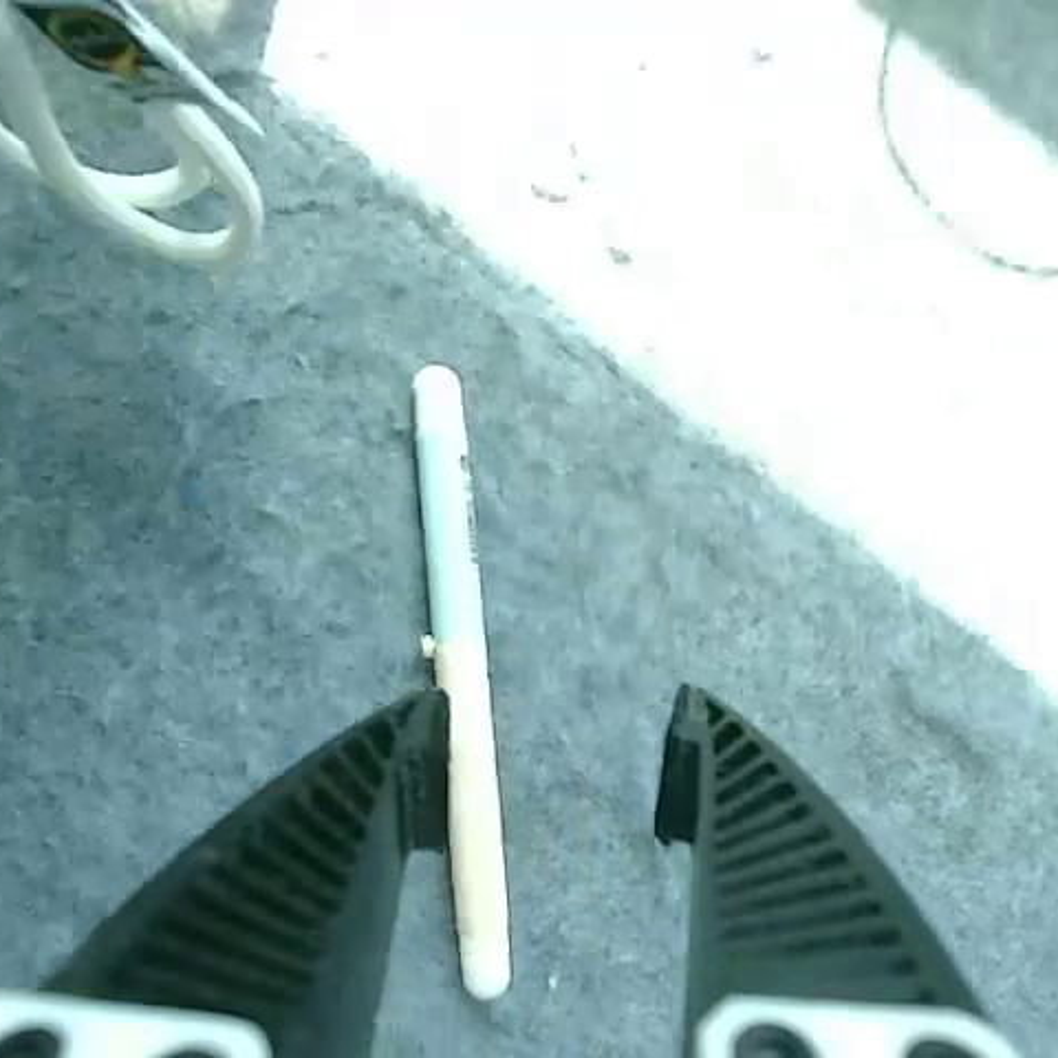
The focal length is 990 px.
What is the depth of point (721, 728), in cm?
12.0
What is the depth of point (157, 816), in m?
0.223
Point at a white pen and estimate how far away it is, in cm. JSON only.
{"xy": [457, 664], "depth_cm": 22.8}
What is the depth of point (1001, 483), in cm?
25.3
